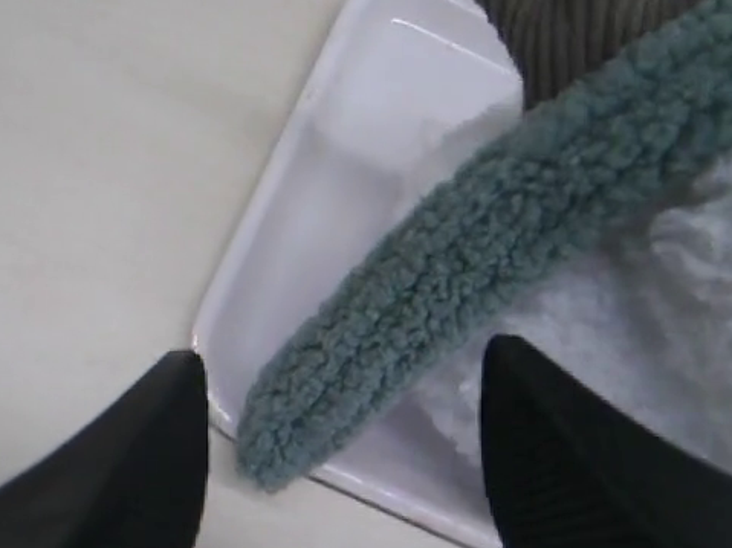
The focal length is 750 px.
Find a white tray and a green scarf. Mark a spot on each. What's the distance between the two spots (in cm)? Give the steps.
White tray: pixel (340, 179), depth ≈ 28.9 cm
Green scarf: pixel (515, 238), depth ≈ 17.0 cm
Difference across the image ≈ 4.1 cm
Depth difference = 28.9 - 17.0 = 11.9 cm
Distance = √(difference across the image² + depth difference²) = √(4.1² + 11.9²) = 12.6 cm
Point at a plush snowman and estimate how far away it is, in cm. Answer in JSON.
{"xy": [722, 307], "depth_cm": 15.2}
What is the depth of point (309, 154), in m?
0.290
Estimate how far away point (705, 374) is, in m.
0.167
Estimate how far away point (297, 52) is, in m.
0.305
